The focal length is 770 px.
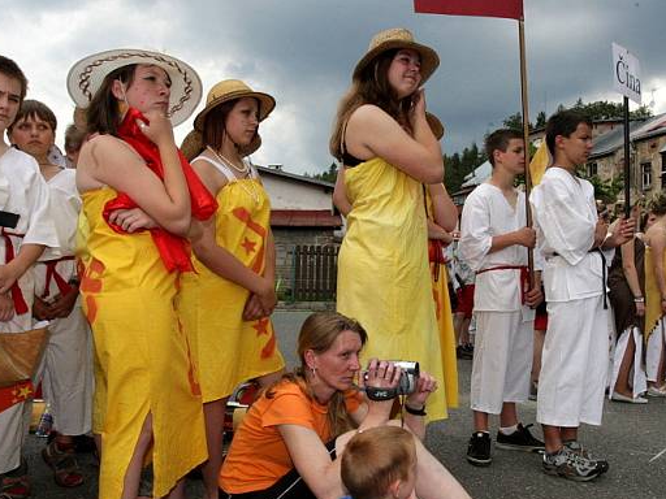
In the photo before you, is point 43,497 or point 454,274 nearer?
point 43,497

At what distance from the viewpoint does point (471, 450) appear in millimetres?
4564

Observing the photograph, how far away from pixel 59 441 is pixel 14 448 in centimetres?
79

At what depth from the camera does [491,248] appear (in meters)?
4.74

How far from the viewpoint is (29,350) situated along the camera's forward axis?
288cm

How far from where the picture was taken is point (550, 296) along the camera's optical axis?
4474 millimetres

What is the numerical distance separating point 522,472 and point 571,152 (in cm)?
186

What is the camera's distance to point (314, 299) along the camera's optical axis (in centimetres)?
2052

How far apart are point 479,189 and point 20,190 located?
8.95 feet

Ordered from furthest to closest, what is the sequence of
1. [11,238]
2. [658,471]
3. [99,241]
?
[658,471], [11,238], [99,241]

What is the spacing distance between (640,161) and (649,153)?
108 cm

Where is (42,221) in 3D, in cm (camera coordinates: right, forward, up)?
(-126, 327, 12)

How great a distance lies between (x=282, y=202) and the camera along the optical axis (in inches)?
1331

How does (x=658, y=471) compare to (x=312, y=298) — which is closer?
(x=658, y=471)

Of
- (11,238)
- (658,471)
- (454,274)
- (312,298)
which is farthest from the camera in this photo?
(312,298)

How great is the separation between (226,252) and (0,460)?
1.42 meters

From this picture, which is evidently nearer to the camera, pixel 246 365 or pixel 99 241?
pixel 99 241

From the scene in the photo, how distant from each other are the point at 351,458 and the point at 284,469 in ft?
2.55

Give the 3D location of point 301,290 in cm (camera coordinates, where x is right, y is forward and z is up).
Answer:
(-86, 2044, -110)

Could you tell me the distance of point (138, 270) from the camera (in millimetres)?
2818

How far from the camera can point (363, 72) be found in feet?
11.9

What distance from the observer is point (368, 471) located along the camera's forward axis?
224 cm

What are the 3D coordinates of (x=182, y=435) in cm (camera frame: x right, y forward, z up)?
(-59, 298, -74)
